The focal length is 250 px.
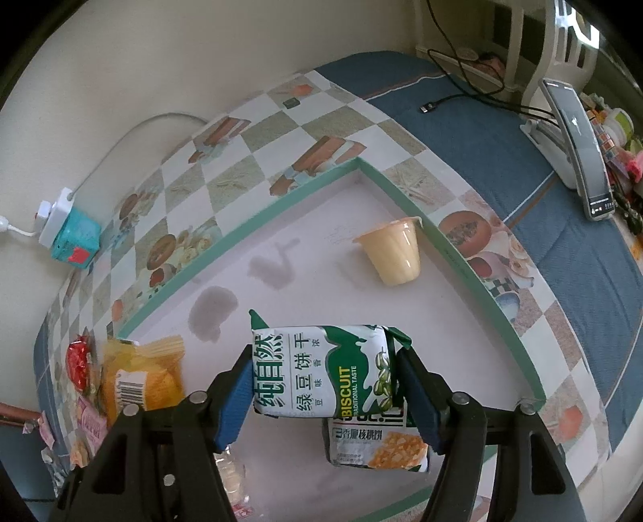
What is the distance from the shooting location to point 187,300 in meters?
0.202

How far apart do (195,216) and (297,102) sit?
8.00 inches

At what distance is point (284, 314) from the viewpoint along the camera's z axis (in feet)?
0.590

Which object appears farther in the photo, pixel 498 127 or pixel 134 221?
pixel 134 221

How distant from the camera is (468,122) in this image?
0.676ft

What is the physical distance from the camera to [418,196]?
0.619 ft

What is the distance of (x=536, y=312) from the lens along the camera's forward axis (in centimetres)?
13.8

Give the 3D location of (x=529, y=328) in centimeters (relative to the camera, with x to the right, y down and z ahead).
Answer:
(15.2, 3.4, 13.7)

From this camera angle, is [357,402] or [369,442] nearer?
[357,402]

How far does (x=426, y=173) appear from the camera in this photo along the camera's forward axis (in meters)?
0.194

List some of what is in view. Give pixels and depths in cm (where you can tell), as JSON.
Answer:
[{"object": "stand", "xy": [550, 155]}, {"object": "yellow jelly cup", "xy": [396, 255], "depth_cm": 14.4}, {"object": "green-and-white biscuit packet", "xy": [322, 370], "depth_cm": 9.7}]

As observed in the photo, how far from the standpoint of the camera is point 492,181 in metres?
0.178

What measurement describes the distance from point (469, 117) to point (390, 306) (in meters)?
0.253

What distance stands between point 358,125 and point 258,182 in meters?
0.125

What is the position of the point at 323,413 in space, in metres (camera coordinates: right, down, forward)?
(-0.001, 0.054, 0.092)

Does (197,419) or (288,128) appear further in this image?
(288,128)

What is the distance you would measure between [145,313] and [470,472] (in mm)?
254

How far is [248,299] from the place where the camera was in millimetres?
190
